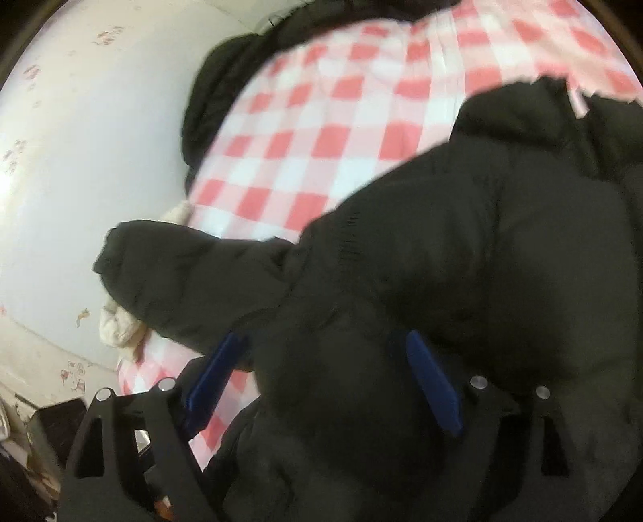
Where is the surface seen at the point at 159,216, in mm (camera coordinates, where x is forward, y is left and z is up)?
(579, 467, 148)

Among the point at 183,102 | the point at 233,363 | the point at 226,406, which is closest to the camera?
the point at 233,363

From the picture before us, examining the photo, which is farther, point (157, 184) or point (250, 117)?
point (157, 184)

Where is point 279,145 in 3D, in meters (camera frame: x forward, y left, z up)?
(0.372, 0.073, 0.205)

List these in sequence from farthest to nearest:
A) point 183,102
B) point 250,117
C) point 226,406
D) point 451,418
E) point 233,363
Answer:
point 183,102 → point 250,117 → point 226,406 → point 233,363 → point 451,418

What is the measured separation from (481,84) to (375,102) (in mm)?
155

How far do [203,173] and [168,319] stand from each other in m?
0.319

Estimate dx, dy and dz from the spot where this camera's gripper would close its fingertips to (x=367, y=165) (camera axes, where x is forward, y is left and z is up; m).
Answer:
(0.151, -0.052, 0.162)

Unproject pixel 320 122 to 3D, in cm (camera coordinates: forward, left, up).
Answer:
(33.1, 0.5, 22.3)

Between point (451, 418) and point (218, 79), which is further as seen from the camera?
point (218, 79)

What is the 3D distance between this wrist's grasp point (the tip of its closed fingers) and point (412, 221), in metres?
0.094

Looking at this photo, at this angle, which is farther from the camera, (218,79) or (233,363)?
(218,79)

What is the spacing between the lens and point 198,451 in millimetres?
266

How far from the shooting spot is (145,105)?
472 mm

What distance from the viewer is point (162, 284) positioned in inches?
11.98

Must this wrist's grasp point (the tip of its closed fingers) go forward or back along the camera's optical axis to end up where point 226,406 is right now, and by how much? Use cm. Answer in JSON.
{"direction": "forward", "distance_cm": 14.4}

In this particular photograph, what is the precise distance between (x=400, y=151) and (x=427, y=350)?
24.2 centimetres

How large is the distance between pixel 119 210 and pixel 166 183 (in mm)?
162

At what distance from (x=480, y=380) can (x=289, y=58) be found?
1.998 feet

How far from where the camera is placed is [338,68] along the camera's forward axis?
0.327m

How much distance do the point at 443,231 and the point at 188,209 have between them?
432mm

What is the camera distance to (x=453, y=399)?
0.063 m

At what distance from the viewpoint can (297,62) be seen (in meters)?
0.375

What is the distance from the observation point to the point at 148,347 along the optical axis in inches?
13.17

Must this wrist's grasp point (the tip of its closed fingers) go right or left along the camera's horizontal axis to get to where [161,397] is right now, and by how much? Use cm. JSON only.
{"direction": "left", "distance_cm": 5.5}

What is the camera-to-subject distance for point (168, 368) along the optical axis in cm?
31.0

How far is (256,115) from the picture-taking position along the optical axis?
0.416 m
